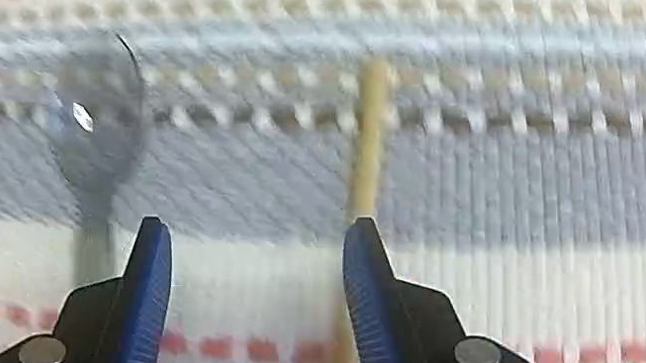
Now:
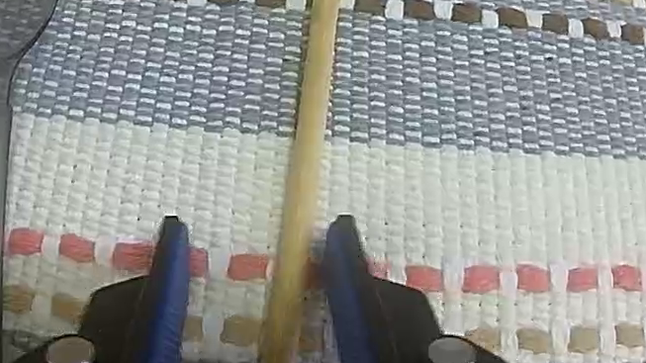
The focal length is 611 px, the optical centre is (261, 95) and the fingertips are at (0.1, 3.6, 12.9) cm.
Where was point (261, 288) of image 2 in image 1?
out of view
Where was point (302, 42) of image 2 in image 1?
[352, 159]
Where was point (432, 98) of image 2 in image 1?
[466, 204]
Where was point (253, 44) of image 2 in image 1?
[311, 163]
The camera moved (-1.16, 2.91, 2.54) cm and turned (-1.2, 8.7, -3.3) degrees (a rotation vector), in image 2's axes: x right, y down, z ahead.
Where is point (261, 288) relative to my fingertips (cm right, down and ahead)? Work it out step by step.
Match in image 1: out of view, so can't triangulate
Depth ≈ 12.7 cm
Right of the camera ≈ 0.0 cm
Down from the camera ≈ 4.2 cm
From the fingertips = (right, down, depth) - fingertips = (0.0, 4.2, 12.7) - (0.1, 3.6, 12.9) = (-0.1, 0.6, -0.2) cm
Between the fingers? yes
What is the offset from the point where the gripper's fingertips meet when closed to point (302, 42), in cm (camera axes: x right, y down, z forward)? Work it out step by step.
Match in image 1: (352, 159)
Lens distortion: small
Without the rotation = (352, 159) rotated by (1.2, -8.7, 3.3) degrees = (255, 148)
Parallax in y = 148 - 42 = 106 px
Pixels from centre = 148 - 95 = 53 px
Depth = (focal length * move down - pixels from centre * move ahead) / parallax = (611 * 2.91 - 53 * 2.54) / 106 = (1778.01 - 134.62) / 106 = 1643.39 / 106 = 15.5 cm
Right of the camera = (x - centre x) * depth / focal length = (302 - 261) * 15.5 / 611 = 1.0 cm
Down from the camera = (y - centre y) * depth / focal length = (42 - 95) * 15.5 / 611 = -1.3 cm
From the fingertips = (right, down, depth) - fingertips = (1.0, -1.3, 15.5) - (0.1, 3.6, 12.9) = (0.9, -4.9, 2.6) cm
Between the fingers? no
